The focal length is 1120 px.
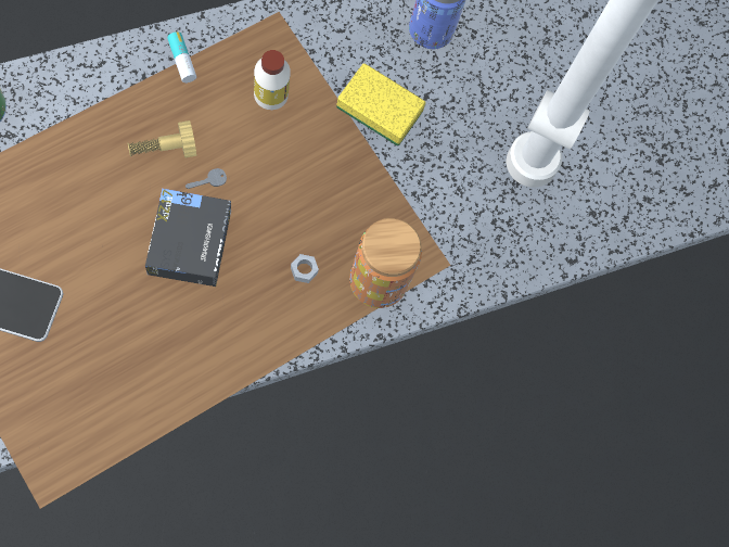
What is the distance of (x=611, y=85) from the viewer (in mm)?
1626

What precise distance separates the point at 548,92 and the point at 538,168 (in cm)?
14.1

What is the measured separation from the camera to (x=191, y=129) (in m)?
1.484

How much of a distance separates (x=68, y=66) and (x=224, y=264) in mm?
359

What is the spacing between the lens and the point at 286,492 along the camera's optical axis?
2126 millimetres

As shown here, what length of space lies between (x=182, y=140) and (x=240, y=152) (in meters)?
0.088

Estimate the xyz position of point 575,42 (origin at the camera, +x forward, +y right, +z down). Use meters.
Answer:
(1.642, 0.308, -0.336)

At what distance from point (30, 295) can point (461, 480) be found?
102.7 cm

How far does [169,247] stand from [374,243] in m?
0.275

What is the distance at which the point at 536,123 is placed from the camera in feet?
4.659

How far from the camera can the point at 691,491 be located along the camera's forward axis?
2209 mm

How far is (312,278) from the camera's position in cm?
148.6

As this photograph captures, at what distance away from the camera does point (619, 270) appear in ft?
7.663

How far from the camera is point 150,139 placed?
4.899 feet

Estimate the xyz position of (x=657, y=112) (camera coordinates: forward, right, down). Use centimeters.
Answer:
(162.1, 42.2, -23.2)

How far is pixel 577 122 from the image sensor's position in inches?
55.49

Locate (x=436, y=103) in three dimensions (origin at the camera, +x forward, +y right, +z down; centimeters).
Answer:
(158.8, 10.2, -24.0)

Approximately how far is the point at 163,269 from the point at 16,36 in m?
1.149
